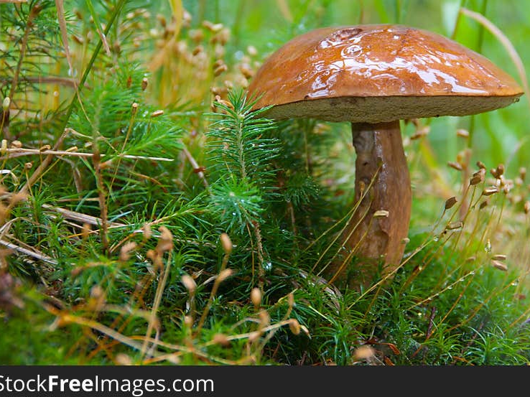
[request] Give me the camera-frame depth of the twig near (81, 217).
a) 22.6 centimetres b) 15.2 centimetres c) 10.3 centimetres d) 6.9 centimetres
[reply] a
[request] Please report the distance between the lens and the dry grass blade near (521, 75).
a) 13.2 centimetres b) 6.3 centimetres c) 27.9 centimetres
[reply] c
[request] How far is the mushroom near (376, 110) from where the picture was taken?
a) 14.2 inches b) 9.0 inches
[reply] b
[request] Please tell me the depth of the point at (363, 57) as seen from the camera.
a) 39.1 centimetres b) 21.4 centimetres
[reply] b
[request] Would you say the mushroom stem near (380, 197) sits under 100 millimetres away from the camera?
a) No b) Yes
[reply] a
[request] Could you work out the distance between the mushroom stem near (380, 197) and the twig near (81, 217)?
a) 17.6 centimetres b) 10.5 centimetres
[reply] b
